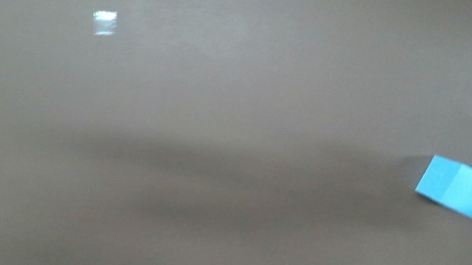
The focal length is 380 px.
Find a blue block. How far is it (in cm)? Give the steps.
Position in the image: (456, 186)
Edges: (446, 206), (466, 165)
Size in pixels = √((466 − 446)² + (206 − 165)²) = 46 px
Physical size ≈ 6.2 cm
Depth = focal length × physical size ÷ size in pixels = 380 × 6.2 ÷ 46 = 51.2 cm
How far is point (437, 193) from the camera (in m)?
0.534
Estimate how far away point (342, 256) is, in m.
0.581
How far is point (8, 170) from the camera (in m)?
0.532
